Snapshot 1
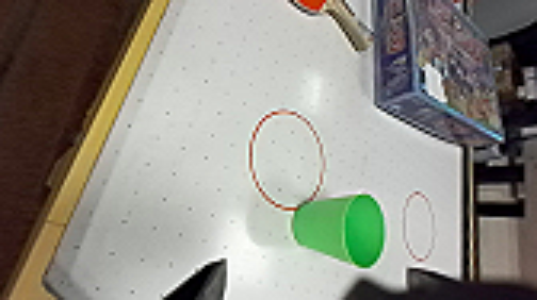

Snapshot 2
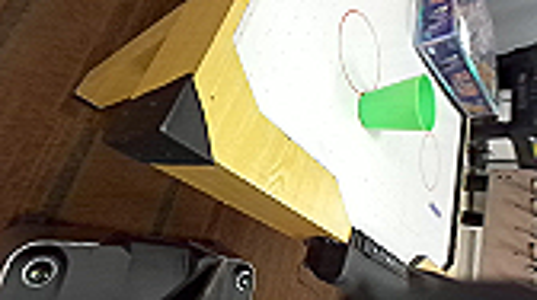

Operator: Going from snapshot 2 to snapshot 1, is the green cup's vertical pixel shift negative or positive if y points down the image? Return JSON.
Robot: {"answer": "positive"}
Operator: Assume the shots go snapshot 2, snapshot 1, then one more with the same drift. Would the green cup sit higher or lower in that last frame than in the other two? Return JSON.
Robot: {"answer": "lower"}
